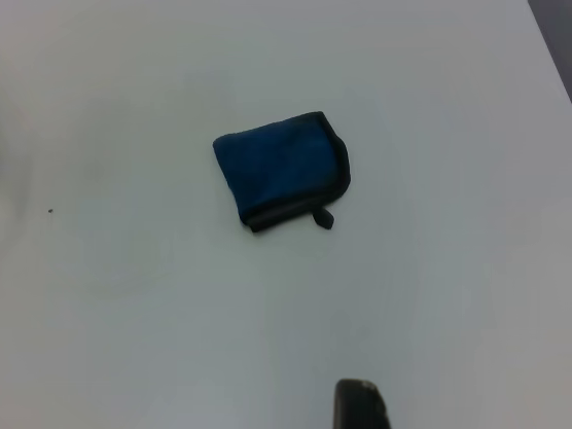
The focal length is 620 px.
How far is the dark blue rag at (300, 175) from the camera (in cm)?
58.3
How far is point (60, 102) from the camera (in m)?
0.655
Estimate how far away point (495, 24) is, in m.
0.687
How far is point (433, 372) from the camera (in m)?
0.482
